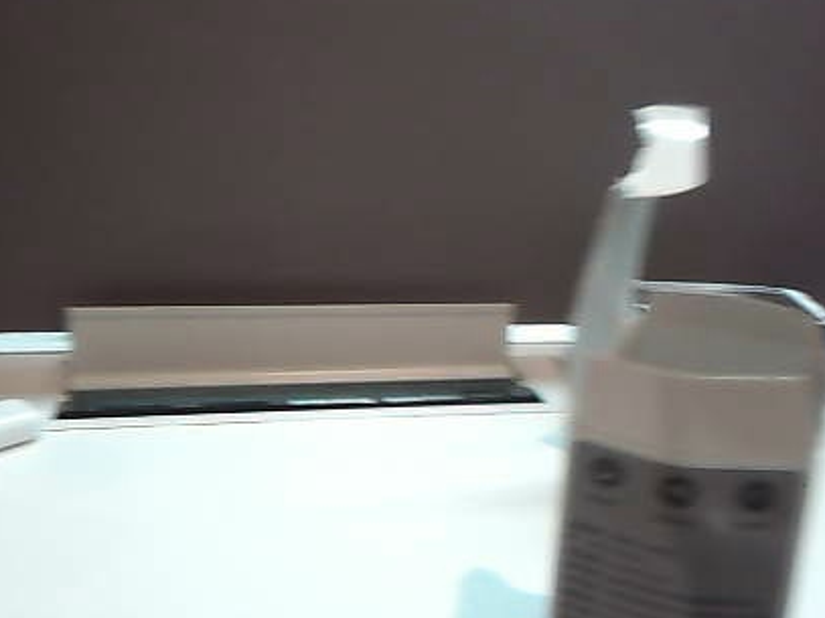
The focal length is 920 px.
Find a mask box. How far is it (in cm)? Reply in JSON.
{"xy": [684, 552], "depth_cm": 29.5}
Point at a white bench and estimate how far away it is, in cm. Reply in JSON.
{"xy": [181, 574], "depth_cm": 49.2}
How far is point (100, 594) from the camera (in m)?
0.47
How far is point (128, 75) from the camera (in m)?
0.71
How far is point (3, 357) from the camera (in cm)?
76.7
